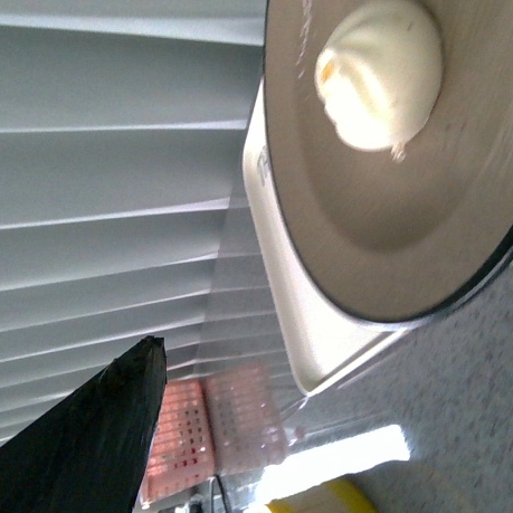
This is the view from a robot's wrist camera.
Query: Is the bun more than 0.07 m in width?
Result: Nope
